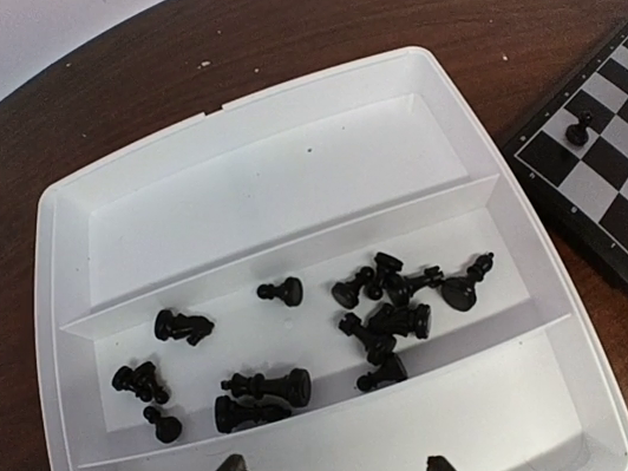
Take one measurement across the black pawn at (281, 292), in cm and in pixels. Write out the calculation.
True size: about 2.5 cm
Opposite edges: (257, 292), (302, 292)
Apparent size = 302 - 257 = 45 px
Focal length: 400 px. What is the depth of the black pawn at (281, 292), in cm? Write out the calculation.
Depth = focal length * true size / apparent size = 400 * 2.5 / 45 = 22.2 cm
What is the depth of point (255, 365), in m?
0.204
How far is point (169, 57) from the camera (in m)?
0.319
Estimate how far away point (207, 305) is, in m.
0.219
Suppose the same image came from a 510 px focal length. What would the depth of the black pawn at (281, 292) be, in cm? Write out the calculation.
Depth = focal length * true size / apparent size = 510 * 2.5 / 45 = 28.3 cm
